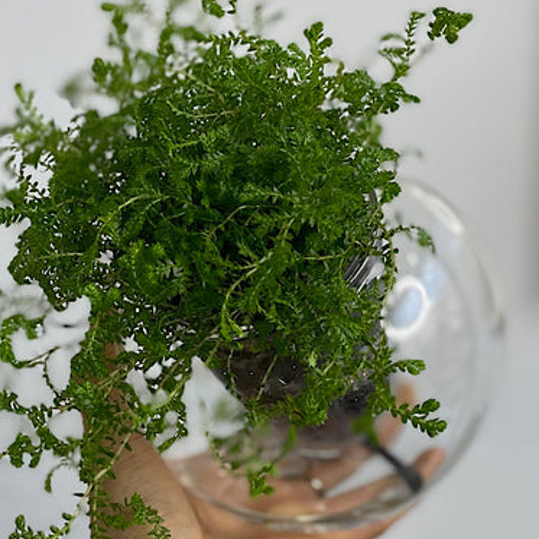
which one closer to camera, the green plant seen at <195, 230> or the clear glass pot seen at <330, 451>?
the green plant

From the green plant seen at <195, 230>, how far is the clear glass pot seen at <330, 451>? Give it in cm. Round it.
11 cm

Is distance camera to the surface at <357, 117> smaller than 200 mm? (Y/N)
N

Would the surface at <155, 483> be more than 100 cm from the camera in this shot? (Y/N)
N

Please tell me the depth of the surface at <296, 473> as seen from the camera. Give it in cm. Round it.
43 cm

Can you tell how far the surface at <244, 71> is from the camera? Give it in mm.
341 mm

